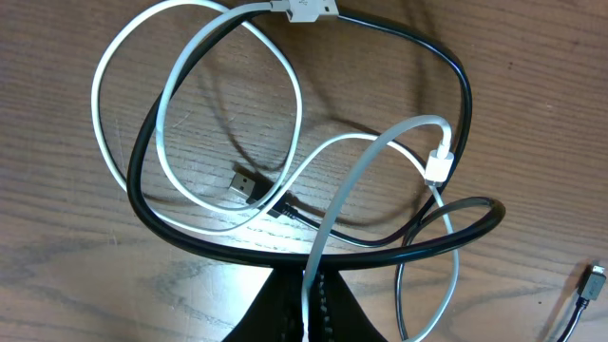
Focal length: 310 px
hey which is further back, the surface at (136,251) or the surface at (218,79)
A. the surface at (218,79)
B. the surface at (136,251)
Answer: B.
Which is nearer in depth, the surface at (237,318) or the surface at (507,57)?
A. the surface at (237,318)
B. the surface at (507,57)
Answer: B.
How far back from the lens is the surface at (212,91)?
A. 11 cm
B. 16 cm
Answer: B.
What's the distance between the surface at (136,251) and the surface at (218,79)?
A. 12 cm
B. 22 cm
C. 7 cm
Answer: A.
